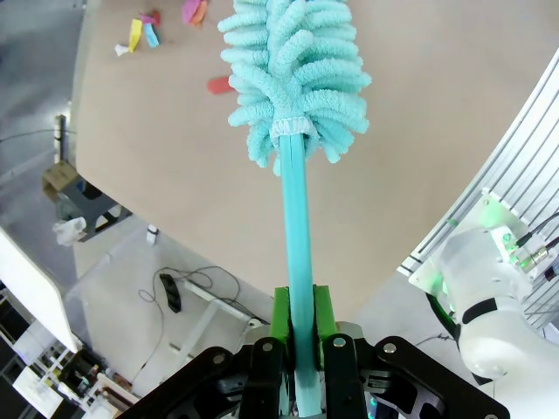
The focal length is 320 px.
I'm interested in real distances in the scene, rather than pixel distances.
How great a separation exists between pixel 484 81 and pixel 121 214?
194.2cm

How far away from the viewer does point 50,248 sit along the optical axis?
2531mm

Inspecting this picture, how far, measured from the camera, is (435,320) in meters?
1.544

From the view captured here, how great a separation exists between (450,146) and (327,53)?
28.7 centimetres

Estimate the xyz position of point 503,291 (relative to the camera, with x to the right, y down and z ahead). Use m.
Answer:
(0.324, 0.112, 0.378)

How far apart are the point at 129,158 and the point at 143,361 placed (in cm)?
339.5

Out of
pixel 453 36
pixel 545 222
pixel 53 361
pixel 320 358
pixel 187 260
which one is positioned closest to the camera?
pixel 320 358

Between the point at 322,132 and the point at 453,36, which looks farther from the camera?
the point at 453,36

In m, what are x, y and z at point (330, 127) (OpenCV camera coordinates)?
(0.019, -0.034, 0.121)

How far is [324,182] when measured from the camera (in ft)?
1.347

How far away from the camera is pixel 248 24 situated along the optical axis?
0.114 metres

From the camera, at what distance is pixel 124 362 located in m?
3.375

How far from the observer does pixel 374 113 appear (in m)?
0.347

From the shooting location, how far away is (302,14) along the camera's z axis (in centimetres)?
10.6

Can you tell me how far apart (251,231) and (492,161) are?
417mm

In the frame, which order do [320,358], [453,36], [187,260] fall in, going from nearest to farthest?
[320,358] → [453,36] → [187,260]

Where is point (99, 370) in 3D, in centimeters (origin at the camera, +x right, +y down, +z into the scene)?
(-297.4, 251.4, 409.0)

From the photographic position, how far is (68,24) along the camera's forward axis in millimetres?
1275

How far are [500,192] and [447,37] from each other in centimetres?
31.4

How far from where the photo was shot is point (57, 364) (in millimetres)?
3712

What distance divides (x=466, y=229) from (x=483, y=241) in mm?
42

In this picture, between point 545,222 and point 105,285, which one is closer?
point 545,222

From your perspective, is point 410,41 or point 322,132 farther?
point 410,41
